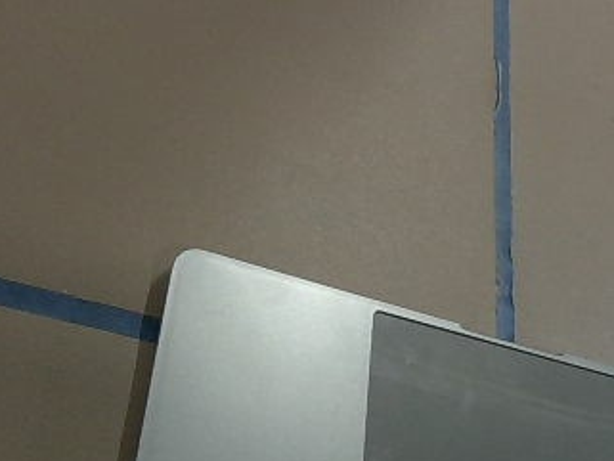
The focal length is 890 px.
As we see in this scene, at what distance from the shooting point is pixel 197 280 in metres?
0.338

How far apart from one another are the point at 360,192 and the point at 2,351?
0.553 feet

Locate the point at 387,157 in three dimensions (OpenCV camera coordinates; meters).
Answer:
(0.037, -0.033, 0.414)

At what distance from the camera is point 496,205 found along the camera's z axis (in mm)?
428

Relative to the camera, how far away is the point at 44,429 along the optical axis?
0.976ft

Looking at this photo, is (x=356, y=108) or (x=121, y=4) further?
(x=356, y=108)

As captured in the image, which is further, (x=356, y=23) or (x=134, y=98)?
(x=356, y=23)

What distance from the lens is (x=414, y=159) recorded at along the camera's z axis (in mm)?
420

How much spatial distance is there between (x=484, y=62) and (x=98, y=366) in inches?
10.41

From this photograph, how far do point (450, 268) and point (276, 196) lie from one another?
0.086 metres

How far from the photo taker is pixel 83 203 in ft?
1.117

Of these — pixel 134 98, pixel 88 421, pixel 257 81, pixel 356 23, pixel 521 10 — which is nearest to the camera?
pixel 88 421

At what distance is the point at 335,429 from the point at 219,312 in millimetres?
63

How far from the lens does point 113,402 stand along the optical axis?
311 millimetres

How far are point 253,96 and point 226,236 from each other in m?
0.072

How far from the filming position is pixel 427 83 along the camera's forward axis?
44.6 cm

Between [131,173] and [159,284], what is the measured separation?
0.157ft

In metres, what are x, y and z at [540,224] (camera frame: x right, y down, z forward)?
(0.114, -0.003, 0.435)

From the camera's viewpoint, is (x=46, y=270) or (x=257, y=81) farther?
(x=257, y=81)

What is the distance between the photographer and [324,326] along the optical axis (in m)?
0.352

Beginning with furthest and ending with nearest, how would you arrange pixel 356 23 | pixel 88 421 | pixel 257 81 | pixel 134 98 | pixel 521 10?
pixel 521 10, pixel 356 23, pixel 257 81, pixel 134 98, pixel 88 421

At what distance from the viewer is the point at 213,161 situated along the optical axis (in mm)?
373

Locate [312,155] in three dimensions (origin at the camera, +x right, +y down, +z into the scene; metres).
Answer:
(0.003, -0.033, 0.396)
